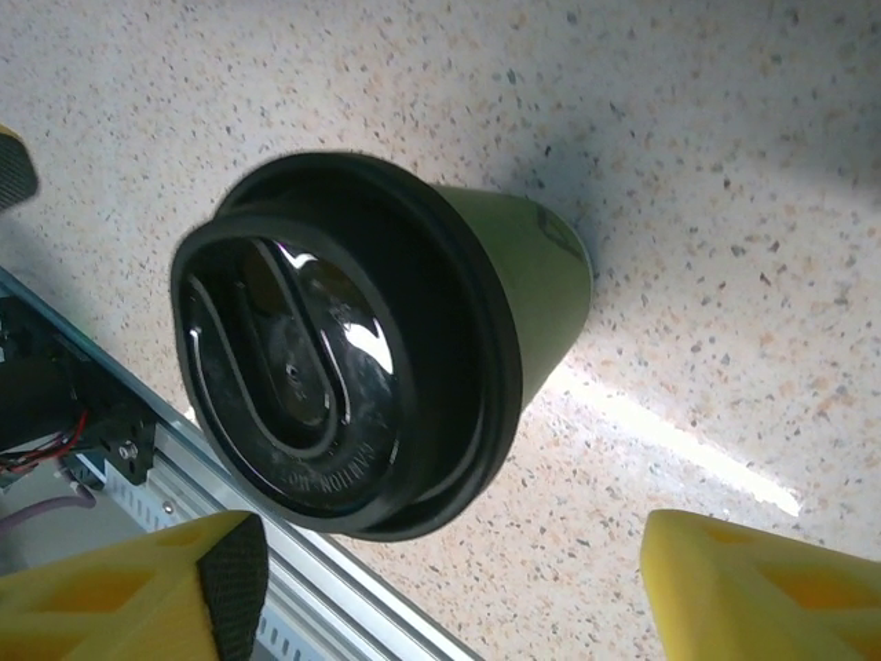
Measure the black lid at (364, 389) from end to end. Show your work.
Physical span: about 8.1 cm
Edge pixels: (274, 163), (422, 533)
Span in the image = sqrt((422 - 274)^2 + (533 - 163)^2) = 399 px
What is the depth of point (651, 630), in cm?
21.7
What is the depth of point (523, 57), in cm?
18.8
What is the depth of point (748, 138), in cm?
16.0
